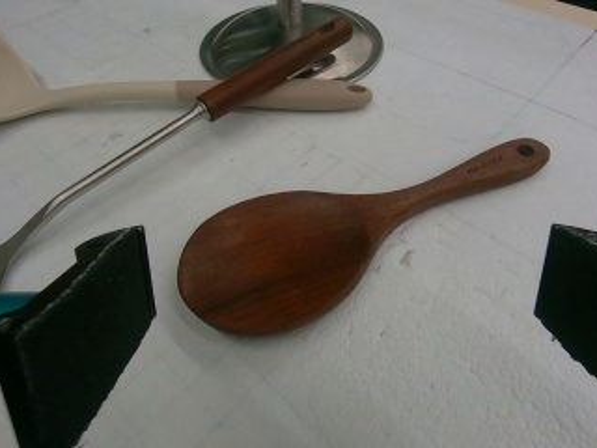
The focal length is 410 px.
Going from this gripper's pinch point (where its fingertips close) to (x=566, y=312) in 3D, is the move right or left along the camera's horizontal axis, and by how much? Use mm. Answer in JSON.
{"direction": "right", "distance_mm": 45}

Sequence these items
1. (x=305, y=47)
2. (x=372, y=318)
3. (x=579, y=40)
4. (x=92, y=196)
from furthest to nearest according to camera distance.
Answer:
(x=579, y=40) > (x=305, y=47) > (x=92, y=196) > (x=372, y=318)

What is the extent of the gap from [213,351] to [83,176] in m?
0.144

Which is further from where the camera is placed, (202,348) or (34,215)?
(34,215)

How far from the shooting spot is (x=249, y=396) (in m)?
0.162

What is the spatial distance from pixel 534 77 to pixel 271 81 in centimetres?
19.3

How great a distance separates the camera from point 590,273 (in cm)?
7.5

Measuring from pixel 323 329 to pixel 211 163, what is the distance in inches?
4.92

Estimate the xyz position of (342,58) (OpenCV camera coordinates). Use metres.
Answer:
(0.033, -0.124, 0.303)

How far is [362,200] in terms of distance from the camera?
8.00 inches

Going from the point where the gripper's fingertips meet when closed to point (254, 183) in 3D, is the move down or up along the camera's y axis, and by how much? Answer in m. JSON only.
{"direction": "up", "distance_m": 0.029}

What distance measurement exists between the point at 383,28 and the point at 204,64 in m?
0.154

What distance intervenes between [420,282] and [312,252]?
0.173 ft

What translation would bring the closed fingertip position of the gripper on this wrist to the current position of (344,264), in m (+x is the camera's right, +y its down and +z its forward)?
(0.011, 0.012, 0.070)

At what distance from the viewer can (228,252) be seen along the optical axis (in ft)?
0.629

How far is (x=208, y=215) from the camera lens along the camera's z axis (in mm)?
221

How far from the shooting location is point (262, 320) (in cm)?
17.0

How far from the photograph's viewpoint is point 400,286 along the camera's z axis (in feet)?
0.623

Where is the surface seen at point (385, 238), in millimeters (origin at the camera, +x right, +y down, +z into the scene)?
(42, 7, 197)

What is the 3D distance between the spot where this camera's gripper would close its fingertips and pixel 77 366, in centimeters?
6.7

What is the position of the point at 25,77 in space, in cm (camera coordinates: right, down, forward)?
(-20.0, -10.7, 29.4)

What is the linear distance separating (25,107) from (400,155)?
0.255 meters

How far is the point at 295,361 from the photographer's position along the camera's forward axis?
0.170 metres

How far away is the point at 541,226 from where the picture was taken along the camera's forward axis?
208mm

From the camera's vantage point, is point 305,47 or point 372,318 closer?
point 372,318

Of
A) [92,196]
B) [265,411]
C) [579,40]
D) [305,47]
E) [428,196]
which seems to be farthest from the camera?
[579,40]

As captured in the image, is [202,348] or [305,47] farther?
[305,47]
